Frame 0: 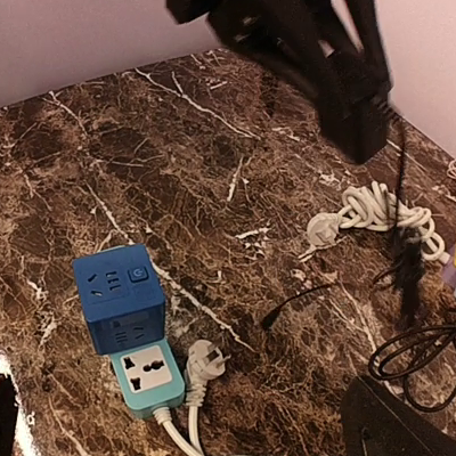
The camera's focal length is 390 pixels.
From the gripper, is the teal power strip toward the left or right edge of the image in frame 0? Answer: left
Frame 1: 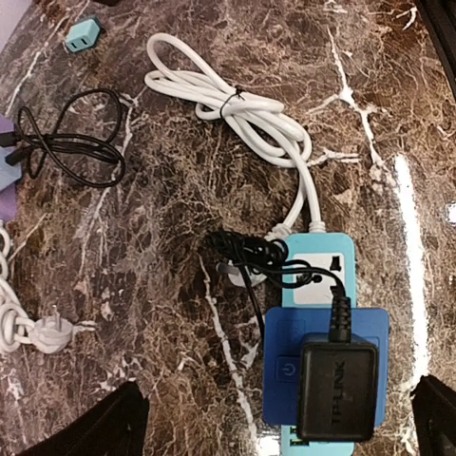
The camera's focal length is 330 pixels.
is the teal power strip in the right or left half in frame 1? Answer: right
